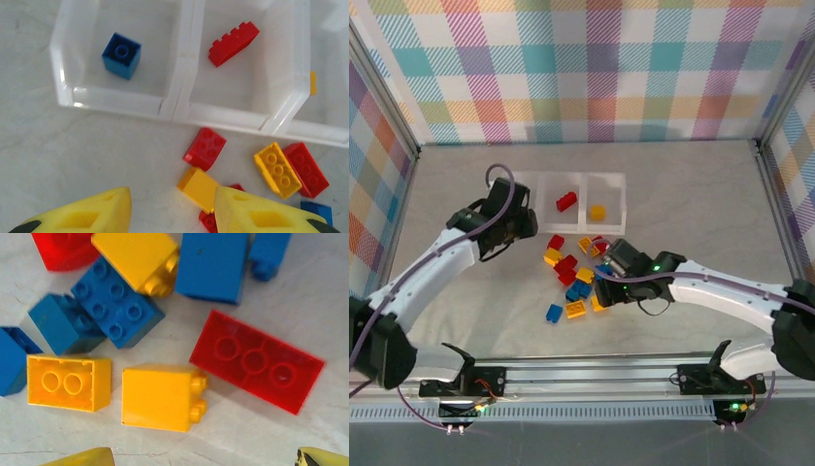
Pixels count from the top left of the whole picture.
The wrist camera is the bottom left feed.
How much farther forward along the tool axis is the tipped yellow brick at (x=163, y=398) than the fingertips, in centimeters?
5.2 cm
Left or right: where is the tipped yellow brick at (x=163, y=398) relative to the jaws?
Left
